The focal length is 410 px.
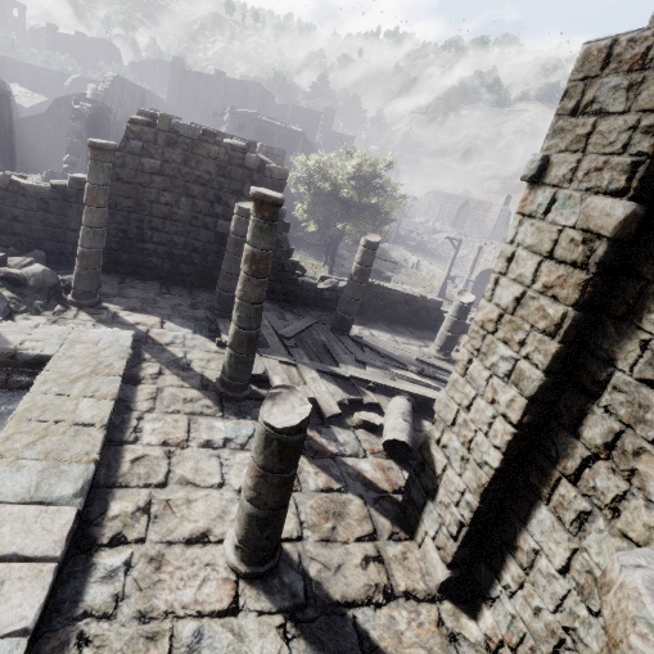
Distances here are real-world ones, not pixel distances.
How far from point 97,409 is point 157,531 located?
2156 millimetres

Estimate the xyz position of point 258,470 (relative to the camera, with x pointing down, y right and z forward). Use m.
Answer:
(1.56, -0.76, 4.59)

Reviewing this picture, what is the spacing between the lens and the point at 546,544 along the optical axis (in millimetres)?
4663

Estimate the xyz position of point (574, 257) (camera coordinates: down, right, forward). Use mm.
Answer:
(-702, 2429, 4214)

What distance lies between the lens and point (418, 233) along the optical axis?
184 feet

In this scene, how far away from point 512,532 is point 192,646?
364 cm

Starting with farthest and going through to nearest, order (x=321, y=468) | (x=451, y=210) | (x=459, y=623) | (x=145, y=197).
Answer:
(x=451, y=210) > (x=145, y=197) > (x=321, y=468) > (x=459, y=623)

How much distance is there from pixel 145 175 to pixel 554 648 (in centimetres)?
1270

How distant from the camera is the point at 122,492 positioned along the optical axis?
5.40m

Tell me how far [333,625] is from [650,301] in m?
4.62

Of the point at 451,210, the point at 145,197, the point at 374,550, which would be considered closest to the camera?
the point at 374,550

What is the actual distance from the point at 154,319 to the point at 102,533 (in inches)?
243

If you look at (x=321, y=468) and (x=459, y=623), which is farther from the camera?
(x=321, y=468)

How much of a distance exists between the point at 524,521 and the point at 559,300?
2509 mm

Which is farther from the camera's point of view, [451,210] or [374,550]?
[451,210]

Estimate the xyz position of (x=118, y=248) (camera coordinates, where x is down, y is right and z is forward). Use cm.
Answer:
(-241, -639, 1197)

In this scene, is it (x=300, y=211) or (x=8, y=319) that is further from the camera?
(x=300, y=211)

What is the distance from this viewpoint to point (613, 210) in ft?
12.6

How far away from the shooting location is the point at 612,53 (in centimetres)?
399

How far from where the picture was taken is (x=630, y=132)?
3.79 metres

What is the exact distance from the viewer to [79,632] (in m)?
3.94

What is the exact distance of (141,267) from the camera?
1240 cm

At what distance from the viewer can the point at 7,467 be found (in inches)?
188
